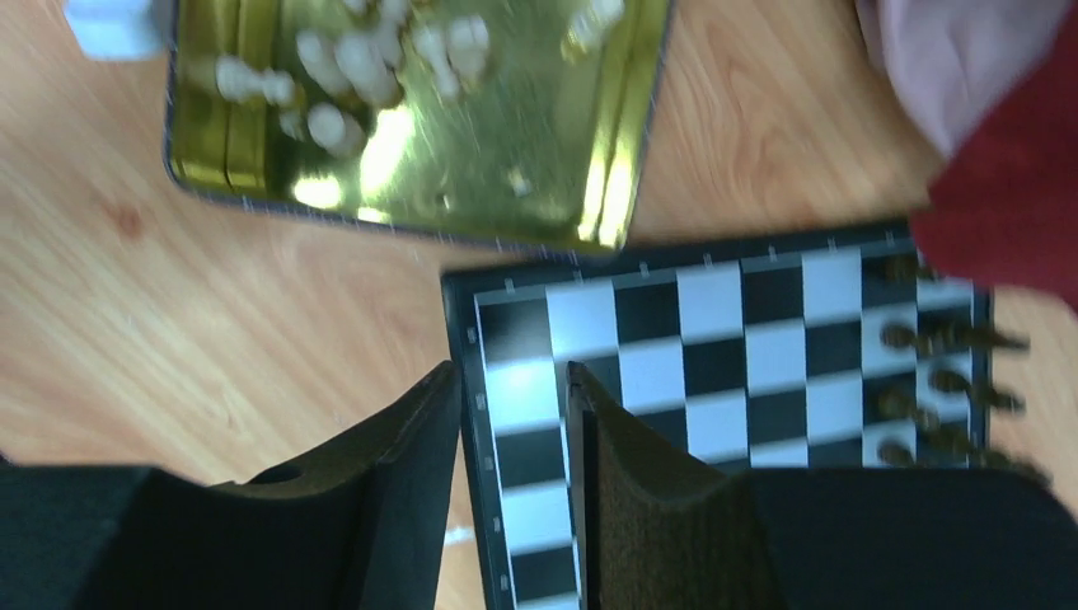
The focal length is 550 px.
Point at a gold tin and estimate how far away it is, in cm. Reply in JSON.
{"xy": [504, 168], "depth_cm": 25.4}
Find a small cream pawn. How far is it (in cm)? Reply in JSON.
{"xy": [334, 130], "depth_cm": 23.2}
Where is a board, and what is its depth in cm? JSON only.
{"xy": [720, 331], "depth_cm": 26.6}
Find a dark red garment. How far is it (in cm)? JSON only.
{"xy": [997, 228], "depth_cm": 16.6}
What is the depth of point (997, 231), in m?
0.165
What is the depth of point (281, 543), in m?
0.049
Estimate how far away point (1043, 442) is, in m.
0.324
